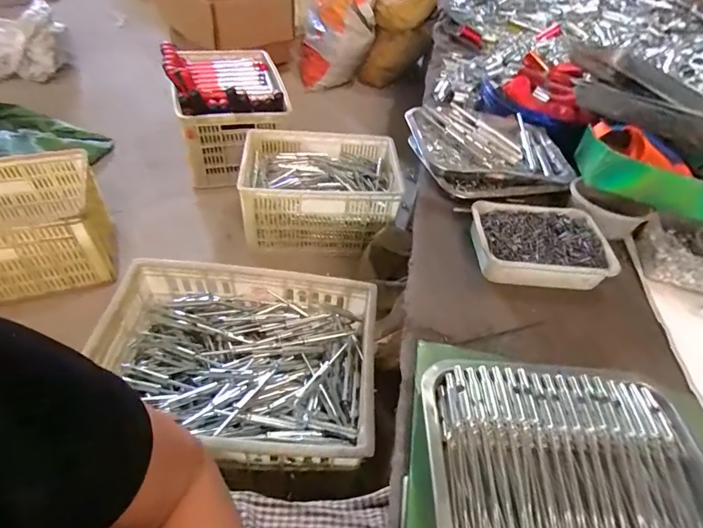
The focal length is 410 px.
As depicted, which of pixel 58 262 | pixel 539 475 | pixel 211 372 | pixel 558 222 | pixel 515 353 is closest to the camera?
pixel 539 475

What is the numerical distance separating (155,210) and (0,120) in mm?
644

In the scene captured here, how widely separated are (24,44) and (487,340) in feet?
6.510

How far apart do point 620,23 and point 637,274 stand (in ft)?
3.311

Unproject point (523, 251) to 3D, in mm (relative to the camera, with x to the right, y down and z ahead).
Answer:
(223, -16, 537)

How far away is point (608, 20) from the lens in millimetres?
1201

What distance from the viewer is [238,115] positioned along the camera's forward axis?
128.3 centimetres

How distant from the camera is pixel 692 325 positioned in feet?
1.675

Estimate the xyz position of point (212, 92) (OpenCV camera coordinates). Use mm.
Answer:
(-442, -547, 1320)

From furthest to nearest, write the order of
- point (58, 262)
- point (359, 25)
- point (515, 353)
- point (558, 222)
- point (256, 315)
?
point (359, 25) > point (58, 262) > point (256, 315) > point (558, 222) > point (515, 353)

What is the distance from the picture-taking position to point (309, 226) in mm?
1227

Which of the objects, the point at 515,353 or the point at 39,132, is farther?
the point at 39,132

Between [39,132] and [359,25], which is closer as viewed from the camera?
[39,132]

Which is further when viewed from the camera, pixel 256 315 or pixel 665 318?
pixel 256 315

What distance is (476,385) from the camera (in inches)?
15.19

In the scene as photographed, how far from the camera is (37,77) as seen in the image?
1.623 meters

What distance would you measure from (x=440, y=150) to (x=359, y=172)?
692mm

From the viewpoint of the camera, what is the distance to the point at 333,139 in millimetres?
1317

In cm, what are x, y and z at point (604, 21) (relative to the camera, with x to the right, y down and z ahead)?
(73.0, -70.0, 119.5)

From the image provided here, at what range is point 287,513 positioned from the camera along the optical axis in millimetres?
455

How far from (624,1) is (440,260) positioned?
4.309 feet

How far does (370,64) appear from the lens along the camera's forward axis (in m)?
1.966

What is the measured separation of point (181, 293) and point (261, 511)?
561mm
